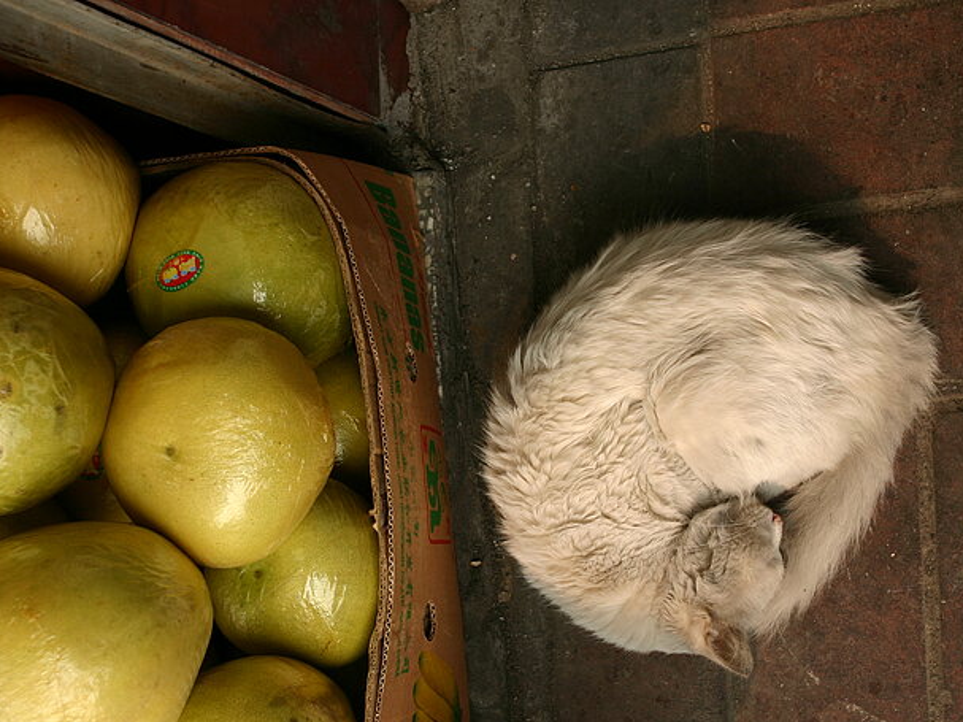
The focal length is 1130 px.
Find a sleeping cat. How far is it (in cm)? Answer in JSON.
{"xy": [702, 430], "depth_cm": 76.4}
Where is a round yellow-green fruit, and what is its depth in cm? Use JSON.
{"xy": [70, 652], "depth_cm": 58.8}
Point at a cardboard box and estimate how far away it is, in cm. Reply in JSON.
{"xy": [397, 510], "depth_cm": 71.5}
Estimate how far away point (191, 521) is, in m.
0.64
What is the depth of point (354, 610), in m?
0.73
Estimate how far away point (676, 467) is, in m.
0.80
